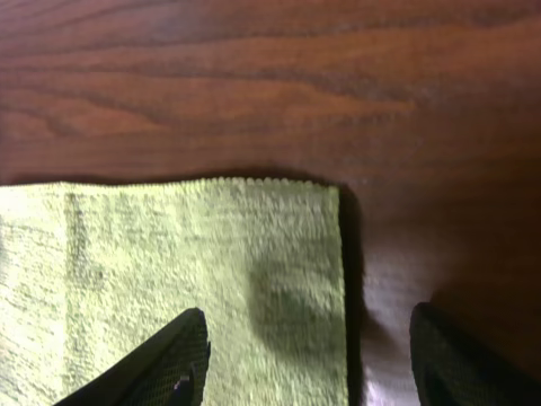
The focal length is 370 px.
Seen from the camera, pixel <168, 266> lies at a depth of 6.1 in.
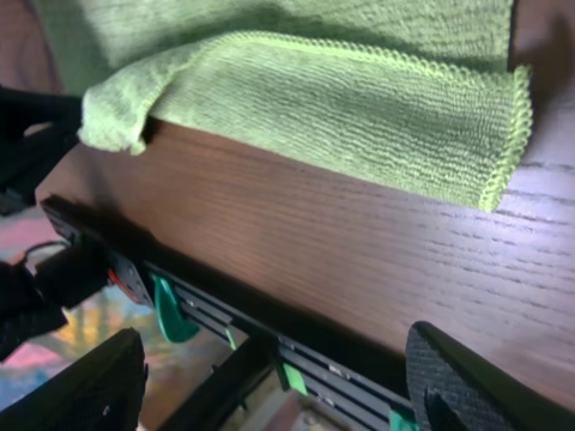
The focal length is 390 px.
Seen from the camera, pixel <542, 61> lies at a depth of 4.3 in.
